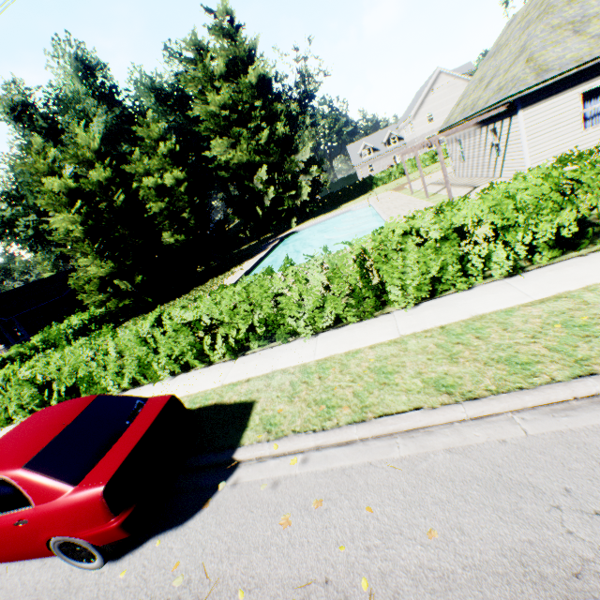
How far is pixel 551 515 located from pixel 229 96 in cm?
4122

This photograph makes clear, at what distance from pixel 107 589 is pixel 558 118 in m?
19.0

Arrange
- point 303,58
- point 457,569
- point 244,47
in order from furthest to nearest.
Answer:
point 244,47, point 303,58, point 457,569

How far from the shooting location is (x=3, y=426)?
10383mm

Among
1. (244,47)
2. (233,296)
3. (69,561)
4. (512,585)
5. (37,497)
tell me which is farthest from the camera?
(244,47)

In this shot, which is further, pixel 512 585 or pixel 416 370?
pixel 416 370

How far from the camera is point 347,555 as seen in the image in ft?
9.25

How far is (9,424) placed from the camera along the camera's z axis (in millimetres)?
10281

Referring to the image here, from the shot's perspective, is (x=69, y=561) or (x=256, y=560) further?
(x=69, y=561)

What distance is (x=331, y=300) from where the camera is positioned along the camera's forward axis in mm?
6785

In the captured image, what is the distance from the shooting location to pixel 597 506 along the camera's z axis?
7.98 ft

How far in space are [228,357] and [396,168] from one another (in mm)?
44160

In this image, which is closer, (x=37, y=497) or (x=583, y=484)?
(x=583, y=484)

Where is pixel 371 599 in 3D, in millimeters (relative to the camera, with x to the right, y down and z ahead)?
(589, 2459, 2463)

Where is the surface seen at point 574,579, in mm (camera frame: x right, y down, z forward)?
(1944, 1984, 2127)

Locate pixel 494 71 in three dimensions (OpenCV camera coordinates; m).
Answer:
(10.45, -12.26, 16.11)

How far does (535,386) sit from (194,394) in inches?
246

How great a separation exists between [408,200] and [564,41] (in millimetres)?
10228

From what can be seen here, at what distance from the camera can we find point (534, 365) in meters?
3.82

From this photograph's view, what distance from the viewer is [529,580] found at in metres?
2.21

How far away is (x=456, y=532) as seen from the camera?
2654 millimetres

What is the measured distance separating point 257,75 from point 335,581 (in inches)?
1605

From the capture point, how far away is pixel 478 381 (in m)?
3.94
